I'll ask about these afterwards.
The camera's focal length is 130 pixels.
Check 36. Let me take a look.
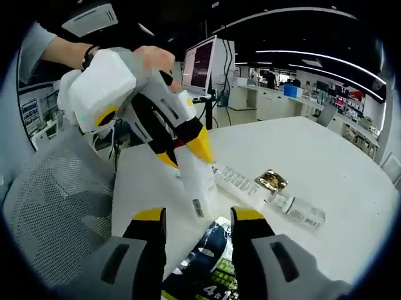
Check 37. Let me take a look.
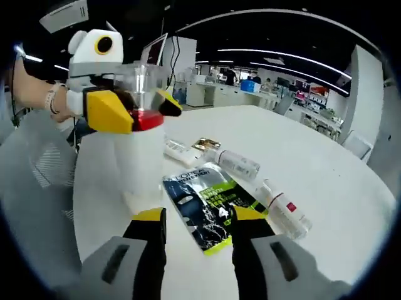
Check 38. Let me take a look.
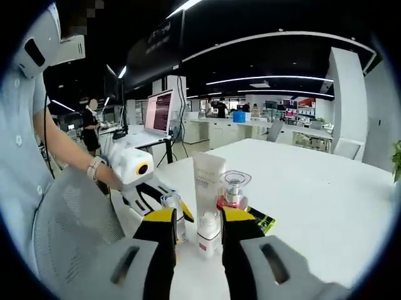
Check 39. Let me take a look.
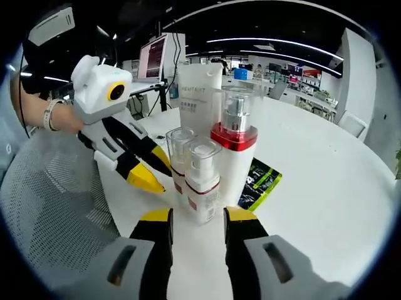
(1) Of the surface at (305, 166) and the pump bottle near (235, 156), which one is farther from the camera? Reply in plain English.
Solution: Given the pump bottle near (235, 156) and the surface at (305, 166), the farther one from the lens is the surface at (305, 166).
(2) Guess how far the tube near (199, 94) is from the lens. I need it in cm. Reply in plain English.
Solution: Along the camera's viewing axis, the tube near (199, 94) is 12.2 cm out.
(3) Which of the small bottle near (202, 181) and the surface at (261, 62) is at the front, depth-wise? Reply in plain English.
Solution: Of the small bottle near (202, 181) and the surface at (261, 62), the shallower in depth is the small bottle near (202, 181).
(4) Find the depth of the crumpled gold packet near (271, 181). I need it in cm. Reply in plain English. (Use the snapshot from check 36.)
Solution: The distance from the camera to the crumpled gold packet near (271, 181) comes out to 25.8 cm.
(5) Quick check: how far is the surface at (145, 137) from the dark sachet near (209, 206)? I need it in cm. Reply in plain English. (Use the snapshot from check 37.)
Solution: The segment joining the surface at (145, 137) and the dark sachet near (209, 206) has a length of 14.3 cm.
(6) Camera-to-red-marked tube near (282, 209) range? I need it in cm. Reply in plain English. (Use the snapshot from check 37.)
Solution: The distance from the camera to the red-marked tube near (282, 209) is 14.9 cm.
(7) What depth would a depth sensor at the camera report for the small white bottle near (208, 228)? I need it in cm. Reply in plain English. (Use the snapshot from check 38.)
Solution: The distance between the lens and the small white bottle near (208, 228) is 15.2 cm.
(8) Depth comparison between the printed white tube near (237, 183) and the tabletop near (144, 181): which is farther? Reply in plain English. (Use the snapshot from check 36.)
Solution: Depth comparison of the printed white tube near (237, 183) and the tabletop near (144, 181): the farther is the tabletop.
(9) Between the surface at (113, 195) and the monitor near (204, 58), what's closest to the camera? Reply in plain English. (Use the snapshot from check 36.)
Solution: Between the surface at (113, 195) and the monitor near (204, 58), the one that comes first in depth is the surface at (113, 195).
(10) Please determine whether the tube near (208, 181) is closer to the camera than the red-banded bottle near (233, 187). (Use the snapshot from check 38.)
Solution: No.
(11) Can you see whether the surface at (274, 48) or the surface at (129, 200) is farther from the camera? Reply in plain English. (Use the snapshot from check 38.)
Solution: Between the surface at (274, 48) and the surface at (129, 200), the more distant from the lens is the surface at (274, 48).
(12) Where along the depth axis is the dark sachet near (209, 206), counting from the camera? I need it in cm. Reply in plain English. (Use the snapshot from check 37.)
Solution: Looking through the camera, the dark sachet near (209, 206) is about 18.2 cm away.
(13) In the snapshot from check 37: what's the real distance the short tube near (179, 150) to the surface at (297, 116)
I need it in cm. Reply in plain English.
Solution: In the real scene, the short tube near (179, 150) and the surface at (297, 116) are separated by 217.8 cm, point to point.
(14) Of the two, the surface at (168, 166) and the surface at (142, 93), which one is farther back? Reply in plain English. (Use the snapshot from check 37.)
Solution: Comparing how far the surface at (168, 166) and the surface at (142, 93) are from the camera, the farther is the surface at (168, 166).
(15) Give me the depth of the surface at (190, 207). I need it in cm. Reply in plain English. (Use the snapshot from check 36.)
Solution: Measured from the camera, the surface at (190, 207) is 21.8 cm away.
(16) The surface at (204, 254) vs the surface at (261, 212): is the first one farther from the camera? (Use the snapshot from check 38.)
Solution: No.
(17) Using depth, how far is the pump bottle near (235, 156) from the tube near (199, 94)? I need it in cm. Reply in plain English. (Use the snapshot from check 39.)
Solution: From the pump bottle near (235, 156) to the tube near (199, 94) it is 6.9 cm.
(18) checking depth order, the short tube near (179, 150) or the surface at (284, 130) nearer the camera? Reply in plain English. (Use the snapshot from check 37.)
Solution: Looking at the short tube near (179, 150) and the surface at (284, 130), the camera sits closer to the short tube near (179, 150).
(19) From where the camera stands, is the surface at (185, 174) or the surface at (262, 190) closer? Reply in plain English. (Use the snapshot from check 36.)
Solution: Of the surface at (185, 174) and the surface at (262, 190), the one in front from the camera's view is the surface at (185, 174).
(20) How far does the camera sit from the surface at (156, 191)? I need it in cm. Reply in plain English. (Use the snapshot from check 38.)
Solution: Relative to the camera, the surface at (156, 191) sits at a depth of 24.7 cm.
